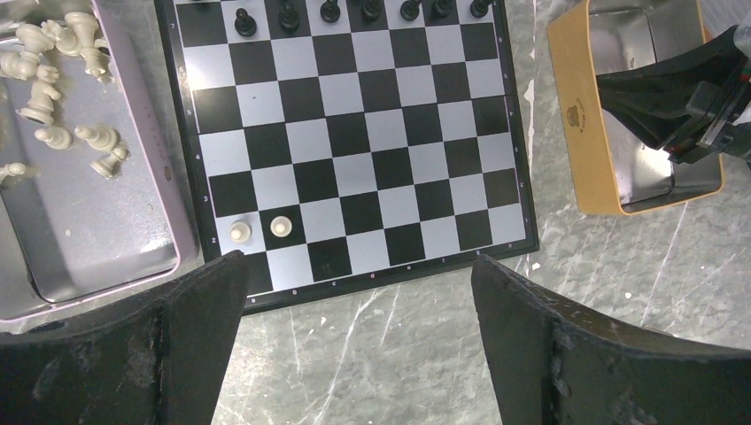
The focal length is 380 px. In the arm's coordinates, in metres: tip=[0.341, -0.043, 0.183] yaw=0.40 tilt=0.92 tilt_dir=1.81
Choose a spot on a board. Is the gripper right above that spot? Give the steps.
Board: at (351, 119)
Spot straight below the gripper: (325, 238)
Error right in the picture ≈ 0.019 m
Error up in the picture ≈ 0.095 m
Picture right, in the arm's axes = (cos(yaw), sin(yaw)) = (cos(0.40), sin(0.40)) = (0.921, 0.389)
Picture up, in the arm's axes = (-sin(yaw), cos(yaw)) = (-0.389, 0.921)
Move = error right · picture right + error up · picture up = 0.019 · (0.921, 0.389) + 0.095 · (-0.389, 0.921) = (-0.019, 0.095) m
Goal = tip + move = (0.341, -0.043) + (-0.019, 0.095) = (0.322, 0.052) m
Distance to move = √((-0.019)² + 0.095²) = 0.097 m
Lined up (within 0.02 m)? 0.097 ≥ 0.02, so no
